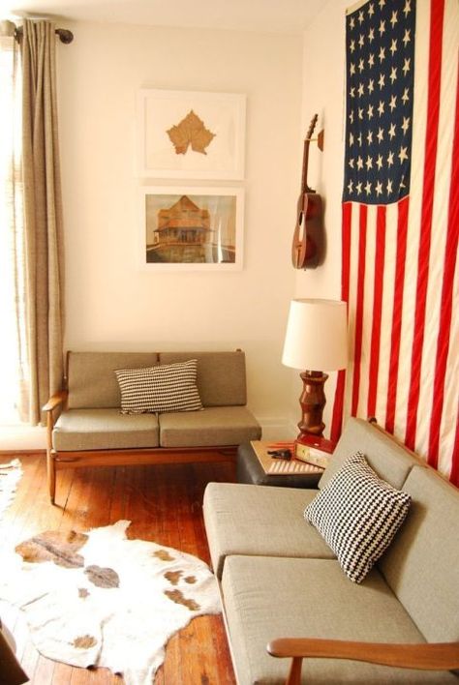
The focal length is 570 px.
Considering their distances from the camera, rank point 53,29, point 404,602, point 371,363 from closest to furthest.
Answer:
point 404,602
point 371,363
point 53,29

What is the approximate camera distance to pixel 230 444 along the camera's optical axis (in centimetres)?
346

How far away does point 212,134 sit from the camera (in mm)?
3912

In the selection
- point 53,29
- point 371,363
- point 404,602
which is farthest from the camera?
point 53,29

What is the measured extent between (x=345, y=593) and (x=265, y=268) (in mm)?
2645

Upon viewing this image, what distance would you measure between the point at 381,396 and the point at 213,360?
1457mm

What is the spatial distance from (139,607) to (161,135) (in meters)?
2.88

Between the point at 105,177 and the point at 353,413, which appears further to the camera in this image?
the point at 105,177

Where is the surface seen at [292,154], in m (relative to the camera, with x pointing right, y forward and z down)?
(0.45, 4.06, -1.33)

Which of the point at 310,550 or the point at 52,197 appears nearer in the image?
the point at 310,550

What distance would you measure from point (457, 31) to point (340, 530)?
1883mm

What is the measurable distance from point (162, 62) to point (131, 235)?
1155 mm

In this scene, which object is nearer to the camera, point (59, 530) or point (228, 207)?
point (59, 530)

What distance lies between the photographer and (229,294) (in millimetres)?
4160

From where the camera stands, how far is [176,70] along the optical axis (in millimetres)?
3830

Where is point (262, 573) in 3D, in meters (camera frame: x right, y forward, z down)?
(0.12, 2.01, 0.81)

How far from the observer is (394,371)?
2635mm

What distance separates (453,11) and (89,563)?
2811 mm

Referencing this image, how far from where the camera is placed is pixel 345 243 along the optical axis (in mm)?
3152

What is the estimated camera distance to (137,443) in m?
3.38

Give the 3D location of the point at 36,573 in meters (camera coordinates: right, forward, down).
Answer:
(-0.90, 2.67, 1.08)

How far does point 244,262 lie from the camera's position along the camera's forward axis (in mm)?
4133

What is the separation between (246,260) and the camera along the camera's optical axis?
13.6 feet
